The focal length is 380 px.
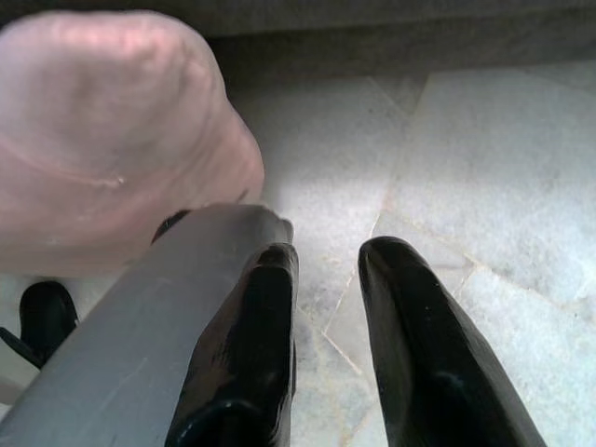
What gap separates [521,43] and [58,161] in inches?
18.77

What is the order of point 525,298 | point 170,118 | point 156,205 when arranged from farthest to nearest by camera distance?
point 525,298
point 156,205
point 170,118

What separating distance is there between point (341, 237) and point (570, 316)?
326 mm

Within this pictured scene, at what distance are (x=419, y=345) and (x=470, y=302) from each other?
515 millimetres

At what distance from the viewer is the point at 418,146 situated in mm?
534

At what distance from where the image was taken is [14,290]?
0.517 m

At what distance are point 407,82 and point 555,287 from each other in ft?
1.147

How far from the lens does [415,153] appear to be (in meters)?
0.534

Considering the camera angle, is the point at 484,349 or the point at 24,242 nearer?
the point at 484,349

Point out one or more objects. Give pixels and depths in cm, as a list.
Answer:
- floor (484, 185): 52.6 cm

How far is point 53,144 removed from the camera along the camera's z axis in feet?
0.784

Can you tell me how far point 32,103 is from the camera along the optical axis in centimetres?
22.1

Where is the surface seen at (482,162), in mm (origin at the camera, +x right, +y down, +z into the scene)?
(259, -80, 528)

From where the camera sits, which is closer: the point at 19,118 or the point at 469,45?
the point at 19,118

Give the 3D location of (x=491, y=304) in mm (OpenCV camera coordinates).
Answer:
(264, 116, 515)

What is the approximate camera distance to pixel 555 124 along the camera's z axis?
1.714ft

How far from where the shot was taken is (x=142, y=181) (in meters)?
0.278

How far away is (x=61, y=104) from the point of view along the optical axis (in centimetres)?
22.0
